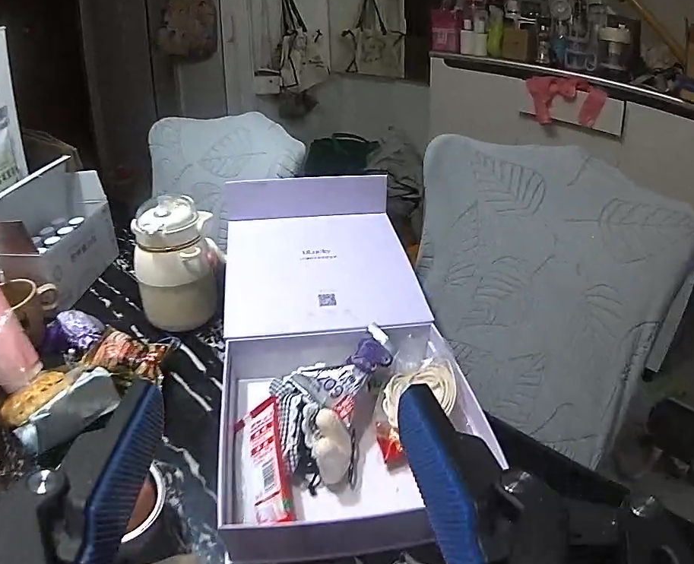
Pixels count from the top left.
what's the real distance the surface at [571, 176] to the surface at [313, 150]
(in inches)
Roughly 66.3 in in a straight line.
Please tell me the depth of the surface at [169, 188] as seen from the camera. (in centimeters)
85.3 cm.
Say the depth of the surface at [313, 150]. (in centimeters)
216.6 cm.
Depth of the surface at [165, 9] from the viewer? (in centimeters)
I'd say 193.9 cm.
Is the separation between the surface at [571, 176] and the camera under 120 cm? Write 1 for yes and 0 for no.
1
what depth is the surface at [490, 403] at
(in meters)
The depth is 0.663 m.
